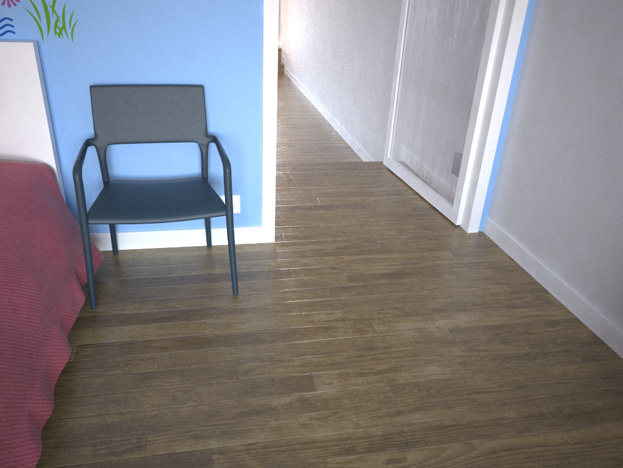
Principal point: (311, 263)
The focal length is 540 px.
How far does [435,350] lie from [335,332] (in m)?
0.33

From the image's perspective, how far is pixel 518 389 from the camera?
1.60 m

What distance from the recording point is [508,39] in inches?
84.6

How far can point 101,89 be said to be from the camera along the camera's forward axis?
6.16 ft

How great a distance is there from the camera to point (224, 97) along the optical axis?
204cm

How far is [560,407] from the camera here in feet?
5.06

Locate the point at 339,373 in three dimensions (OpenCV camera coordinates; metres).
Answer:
(0.08, 0.33, 1.63)

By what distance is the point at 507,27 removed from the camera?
214 centimetres

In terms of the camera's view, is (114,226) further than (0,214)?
Yes

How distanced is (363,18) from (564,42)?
2522 mm

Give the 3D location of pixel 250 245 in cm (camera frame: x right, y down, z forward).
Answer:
(-26, -8, 233)

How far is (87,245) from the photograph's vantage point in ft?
5.72

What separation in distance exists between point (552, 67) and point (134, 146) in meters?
1.61

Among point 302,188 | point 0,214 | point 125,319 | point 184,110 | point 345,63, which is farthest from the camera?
point 345,63

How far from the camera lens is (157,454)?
52.2 inches

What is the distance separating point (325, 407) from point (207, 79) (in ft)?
4.15

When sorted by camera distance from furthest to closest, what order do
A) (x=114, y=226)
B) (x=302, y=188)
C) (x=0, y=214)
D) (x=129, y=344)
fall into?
(x=302, y=188)
(x=114, y=226)
(x=129, y=344)
(x=0, y=214)

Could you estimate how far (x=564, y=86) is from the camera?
6.46ft

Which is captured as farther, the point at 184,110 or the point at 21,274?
the point at 184,110

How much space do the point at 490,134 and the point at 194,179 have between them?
50.1 inches

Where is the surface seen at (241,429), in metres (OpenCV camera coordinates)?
(-0.18, 0.43, 1.41)

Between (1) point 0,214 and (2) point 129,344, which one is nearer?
(1) point 0,214

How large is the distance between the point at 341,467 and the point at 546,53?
171cm
